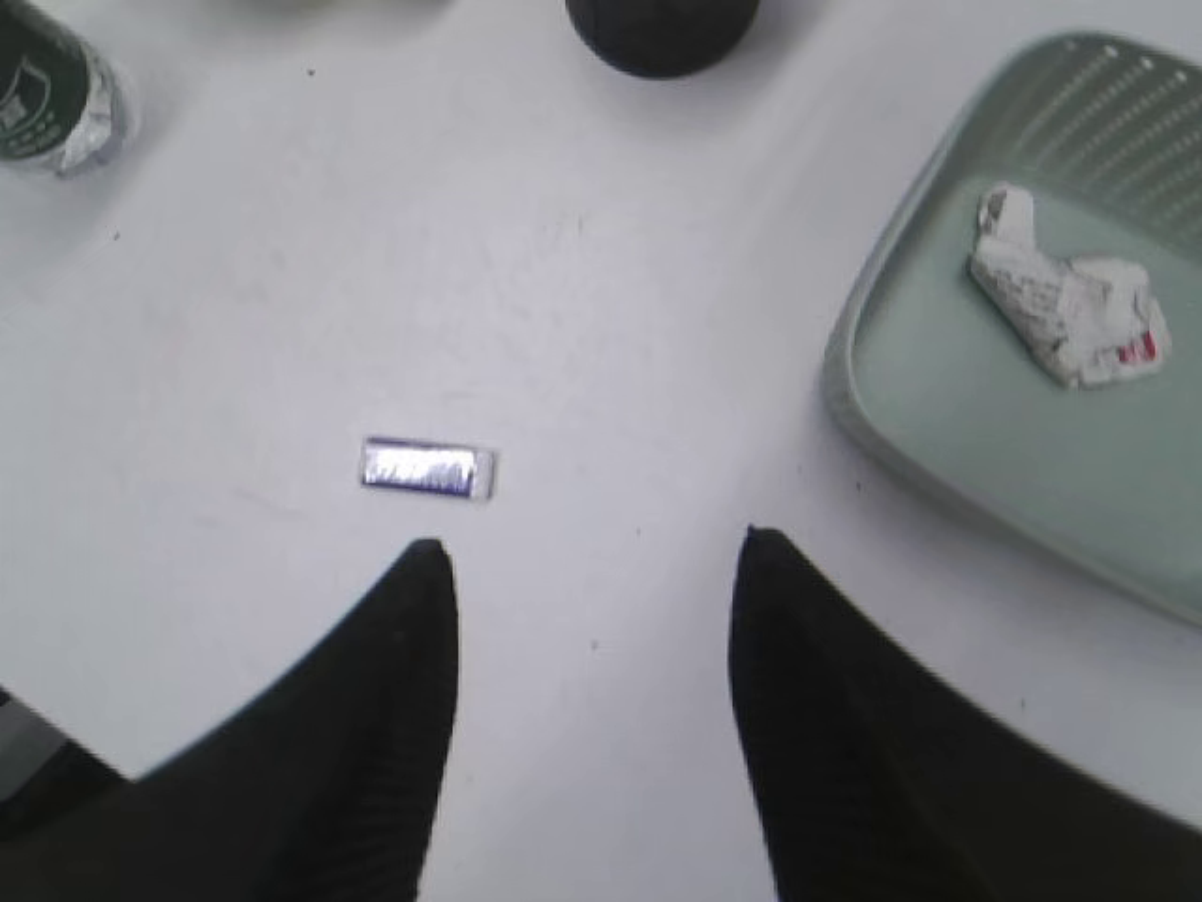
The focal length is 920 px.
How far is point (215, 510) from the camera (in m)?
0.365
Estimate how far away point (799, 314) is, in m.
0.362
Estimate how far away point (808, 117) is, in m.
0.362
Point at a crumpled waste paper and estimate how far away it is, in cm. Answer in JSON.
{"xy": [1063, 294], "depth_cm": 33.5}
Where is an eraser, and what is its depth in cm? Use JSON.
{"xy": [431, 468], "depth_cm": 36.3}
